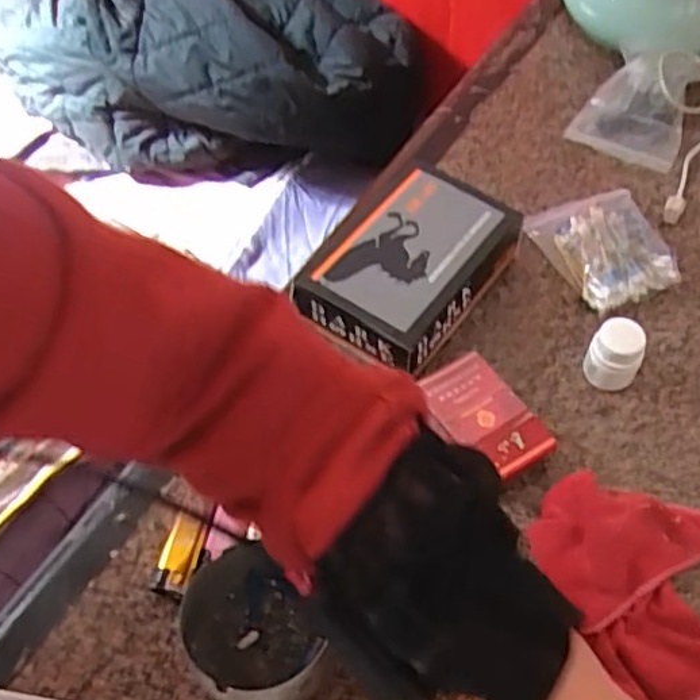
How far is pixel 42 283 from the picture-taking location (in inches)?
10.71

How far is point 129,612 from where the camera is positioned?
45.5 cm

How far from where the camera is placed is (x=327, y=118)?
1018mm

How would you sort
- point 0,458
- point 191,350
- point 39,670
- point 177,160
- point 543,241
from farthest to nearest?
point 177,160 → point 0,458 → point 543,241 → point 39,670 → point 191,350

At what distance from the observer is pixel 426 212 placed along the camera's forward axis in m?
0.572

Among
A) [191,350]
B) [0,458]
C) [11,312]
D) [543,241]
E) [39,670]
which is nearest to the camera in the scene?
[11,312]

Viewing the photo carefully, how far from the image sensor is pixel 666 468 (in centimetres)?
49.1

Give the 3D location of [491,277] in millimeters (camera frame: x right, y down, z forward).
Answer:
(109, -55, 575)

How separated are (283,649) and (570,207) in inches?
16.32

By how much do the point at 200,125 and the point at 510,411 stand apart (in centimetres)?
73.2

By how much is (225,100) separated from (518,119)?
47.1 centimetres

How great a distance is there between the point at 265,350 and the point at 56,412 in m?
0.084

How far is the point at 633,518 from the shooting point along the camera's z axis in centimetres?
45.1

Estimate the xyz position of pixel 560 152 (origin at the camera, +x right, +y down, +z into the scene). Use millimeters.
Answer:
(189, -177, 675)

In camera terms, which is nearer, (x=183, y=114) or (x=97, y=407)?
(x=97, y=407)

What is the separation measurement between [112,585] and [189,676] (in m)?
0.076

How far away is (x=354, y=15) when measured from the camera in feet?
3.582

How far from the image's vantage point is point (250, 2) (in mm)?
1058

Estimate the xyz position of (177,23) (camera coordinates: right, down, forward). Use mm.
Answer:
(-219, -419, 1017)

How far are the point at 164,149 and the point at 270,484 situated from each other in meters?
0.890

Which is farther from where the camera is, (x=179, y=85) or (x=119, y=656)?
(x=179, y=85)

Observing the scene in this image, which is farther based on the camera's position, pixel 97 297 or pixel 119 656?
pixel 119 656

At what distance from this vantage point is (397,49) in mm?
1067
